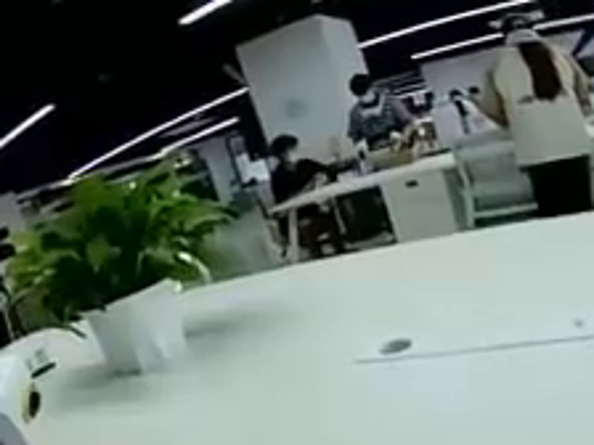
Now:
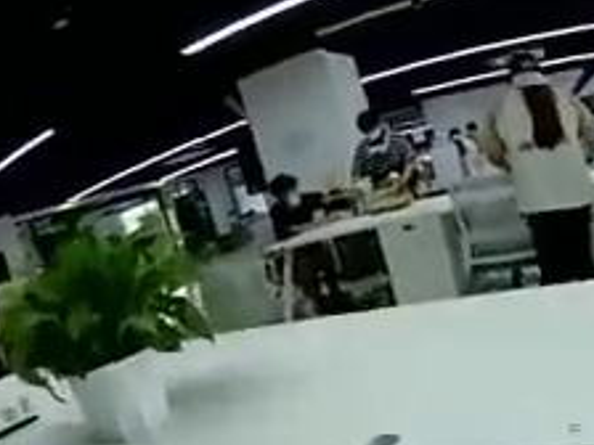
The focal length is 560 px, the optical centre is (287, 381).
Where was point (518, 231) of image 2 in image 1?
[519, 184]
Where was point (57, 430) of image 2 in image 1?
[75, 372]
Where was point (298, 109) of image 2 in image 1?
[297, 76]
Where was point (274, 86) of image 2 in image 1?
[272, 52]
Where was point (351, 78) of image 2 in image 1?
[349, 43]
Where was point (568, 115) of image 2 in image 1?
[565, 69]
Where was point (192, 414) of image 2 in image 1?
[208, 345]
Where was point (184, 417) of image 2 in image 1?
[200, 348]
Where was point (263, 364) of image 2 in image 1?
[276, 298]
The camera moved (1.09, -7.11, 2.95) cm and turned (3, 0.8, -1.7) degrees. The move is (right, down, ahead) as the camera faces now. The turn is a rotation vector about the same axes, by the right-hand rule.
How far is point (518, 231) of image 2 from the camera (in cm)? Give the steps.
In image 1: (519, 184)
Lens distortion: too large to triangulate
Depth by eye: about 285.1 cm
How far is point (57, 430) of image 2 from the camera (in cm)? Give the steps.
In image 1: (75, 372)
Lens distortion: too large to triangulate
Depth by eye: about 105.3 cm
